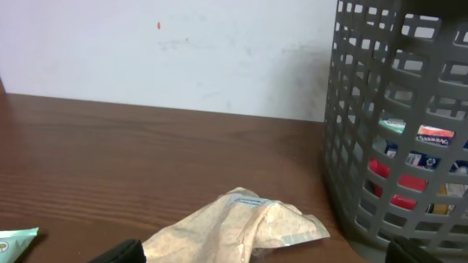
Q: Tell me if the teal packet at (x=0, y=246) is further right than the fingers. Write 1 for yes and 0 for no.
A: 0
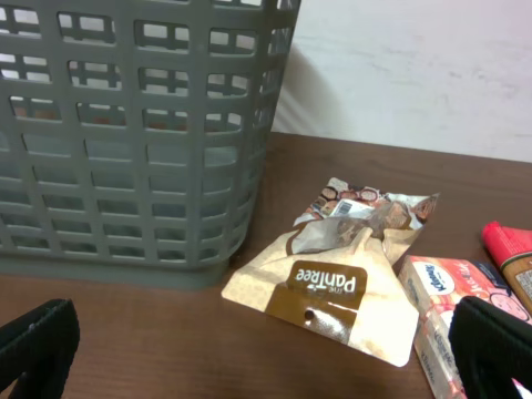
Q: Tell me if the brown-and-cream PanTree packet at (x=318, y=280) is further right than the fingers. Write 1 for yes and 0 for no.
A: 1
